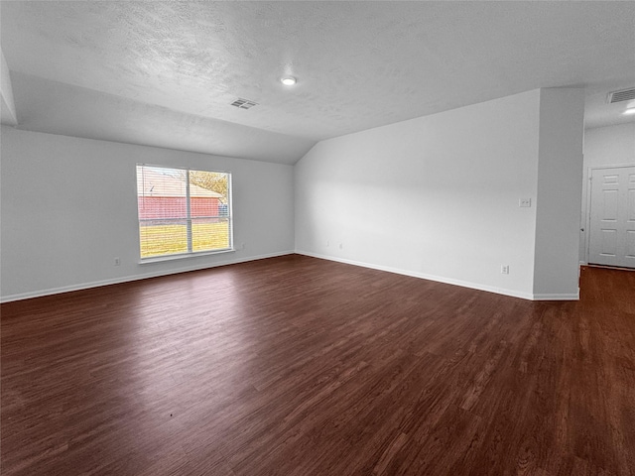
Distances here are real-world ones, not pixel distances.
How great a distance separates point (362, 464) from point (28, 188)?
5458 millimetres

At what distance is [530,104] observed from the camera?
3.77m

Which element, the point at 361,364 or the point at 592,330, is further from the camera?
the point at 592,330

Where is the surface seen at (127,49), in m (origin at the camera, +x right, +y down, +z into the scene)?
(-1.78, -1.77, 2.62)

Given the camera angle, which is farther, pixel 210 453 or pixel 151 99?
pixel 151 99

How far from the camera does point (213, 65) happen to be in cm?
299

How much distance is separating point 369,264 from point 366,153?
2.32 metres

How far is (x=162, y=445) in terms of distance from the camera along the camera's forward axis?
5.04 feet

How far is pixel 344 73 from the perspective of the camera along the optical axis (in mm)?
3230

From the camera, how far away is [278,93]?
3.80m

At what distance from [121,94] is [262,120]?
2066 mm

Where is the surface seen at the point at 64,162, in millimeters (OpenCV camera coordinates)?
(-3919, -1178, 4352)

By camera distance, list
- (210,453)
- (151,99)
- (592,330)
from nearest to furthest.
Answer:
(210,453) < (592,330) < (151,99)

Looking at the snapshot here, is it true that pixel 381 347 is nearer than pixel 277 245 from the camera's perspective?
Yes

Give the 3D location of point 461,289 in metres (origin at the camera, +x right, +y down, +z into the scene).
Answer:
(2.27, 0.80, 4.40)

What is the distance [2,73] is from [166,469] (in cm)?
391

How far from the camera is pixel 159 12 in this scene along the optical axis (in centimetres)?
212

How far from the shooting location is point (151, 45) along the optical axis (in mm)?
2566

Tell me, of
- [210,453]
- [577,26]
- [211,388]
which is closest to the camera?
[210,453]

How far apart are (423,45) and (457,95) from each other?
1594 millimetres

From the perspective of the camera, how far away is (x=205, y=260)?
6.10m

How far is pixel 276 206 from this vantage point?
7328 millimetres

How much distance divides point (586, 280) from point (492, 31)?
4.72 meters
